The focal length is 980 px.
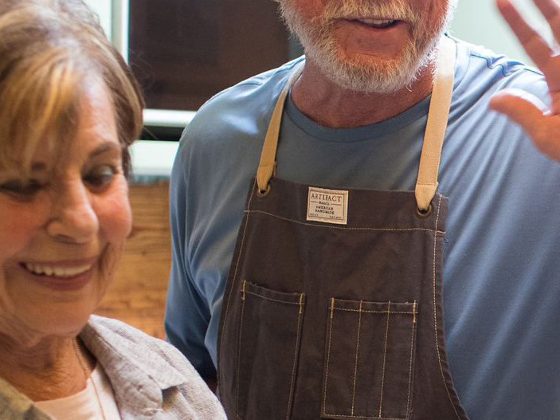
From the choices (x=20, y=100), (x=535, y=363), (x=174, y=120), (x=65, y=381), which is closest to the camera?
(x=20, y=100)

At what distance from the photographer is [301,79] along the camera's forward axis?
4.62 feet

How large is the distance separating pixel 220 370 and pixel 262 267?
18 cm

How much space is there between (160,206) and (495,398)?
1.25 metres

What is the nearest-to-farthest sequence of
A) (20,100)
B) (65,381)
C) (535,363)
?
(20,100), (65,381), (535,363)

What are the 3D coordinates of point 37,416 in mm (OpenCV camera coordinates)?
(-199, 170, 839)

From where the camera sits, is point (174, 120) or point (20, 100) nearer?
point (20, 100)

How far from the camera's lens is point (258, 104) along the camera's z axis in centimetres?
147

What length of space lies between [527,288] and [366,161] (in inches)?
10.7

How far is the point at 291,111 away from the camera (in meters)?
1.41

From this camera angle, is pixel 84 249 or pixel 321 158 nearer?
pixel 84 249

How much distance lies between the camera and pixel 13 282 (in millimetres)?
825

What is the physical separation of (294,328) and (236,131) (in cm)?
33

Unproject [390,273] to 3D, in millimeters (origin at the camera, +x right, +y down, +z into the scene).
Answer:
(144, 82, 1268)

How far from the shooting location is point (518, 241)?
4.05 feet

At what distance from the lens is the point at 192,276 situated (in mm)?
1525

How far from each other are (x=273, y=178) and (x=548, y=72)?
48 cm

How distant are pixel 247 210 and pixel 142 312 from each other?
3.22 feet

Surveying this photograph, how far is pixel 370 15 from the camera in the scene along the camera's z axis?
4.00ft

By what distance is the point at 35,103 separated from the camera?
786 millimetres

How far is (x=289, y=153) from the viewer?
4.55 feet

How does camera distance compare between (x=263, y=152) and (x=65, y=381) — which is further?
(x=263, y=152)

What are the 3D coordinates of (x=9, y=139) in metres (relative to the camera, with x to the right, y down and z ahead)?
(-0.21, -0.06, 0.78)
